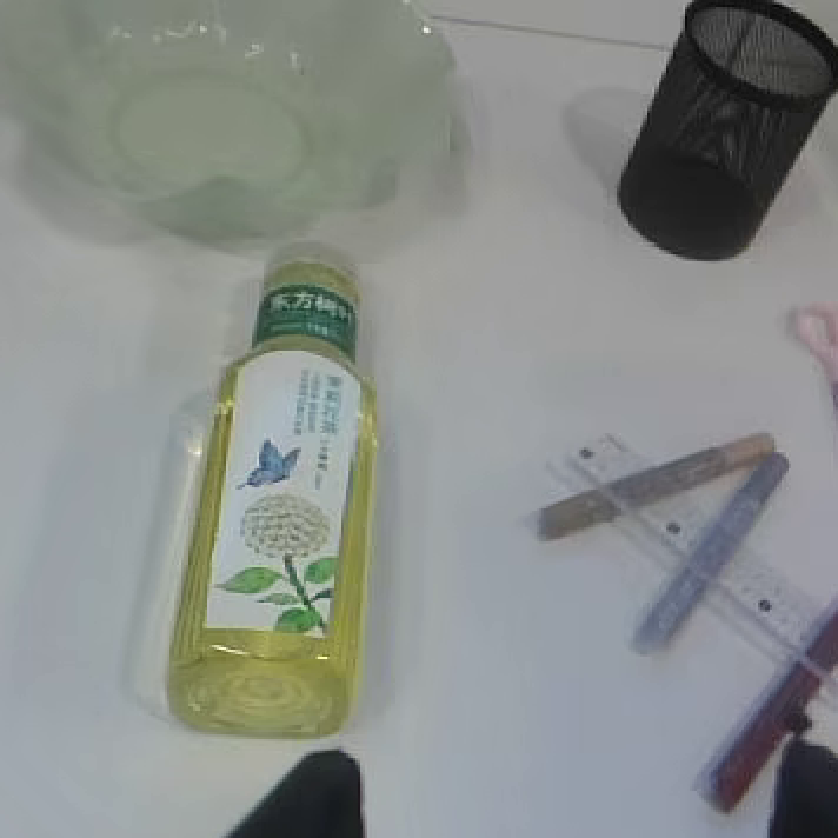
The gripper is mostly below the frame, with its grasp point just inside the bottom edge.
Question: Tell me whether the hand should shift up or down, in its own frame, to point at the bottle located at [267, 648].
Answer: Shift down.

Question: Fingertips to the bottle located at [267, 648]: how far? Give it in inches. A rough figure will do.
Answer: I estimate 10 inches.

